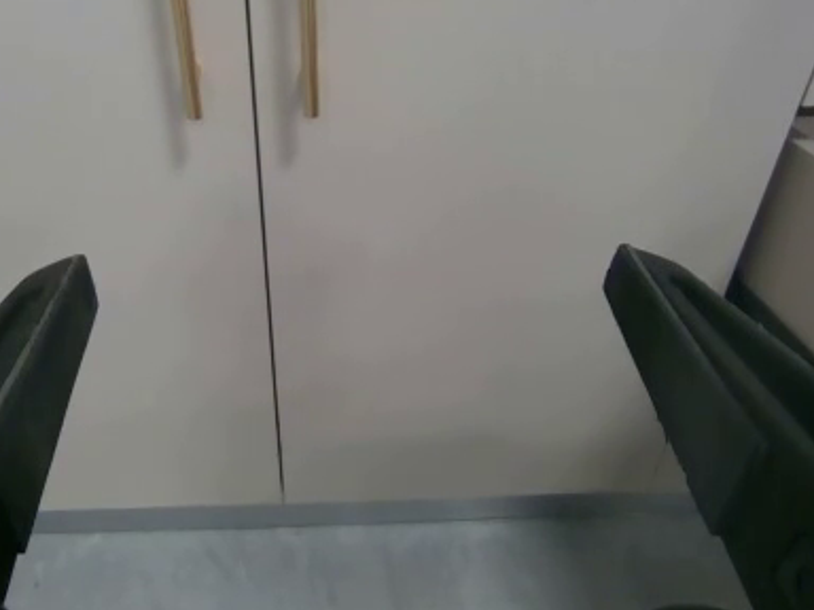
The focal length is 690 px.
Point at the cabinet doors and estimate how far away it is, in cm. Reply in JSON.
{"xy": [518, 231], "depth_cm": 57.1}
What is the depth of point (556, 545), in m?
0.826
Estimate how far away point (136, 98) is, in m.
0.498
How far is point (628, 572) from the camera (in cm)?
80.3
